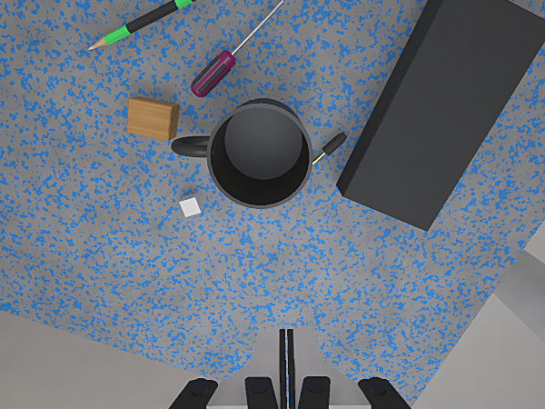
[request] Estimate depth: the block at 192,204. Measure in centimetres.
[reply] The block at 192,204 has a depth from the camera of 36 centimetres.
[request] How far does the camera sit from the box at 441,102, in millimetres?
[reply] The depth of the box at 441,102 is 298 millimetres.
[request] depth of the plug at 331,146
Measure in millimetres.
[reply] The camera sees the plug at 331,146 at a depth of 343 millimetres.
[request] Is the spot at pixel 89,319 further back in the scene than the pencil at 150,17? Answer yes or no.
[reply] yes
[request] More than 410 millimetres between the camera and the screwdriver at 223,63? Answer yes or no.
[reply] no
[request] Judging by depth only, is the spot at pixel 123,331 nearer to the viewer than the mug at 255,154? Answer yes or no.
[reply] no
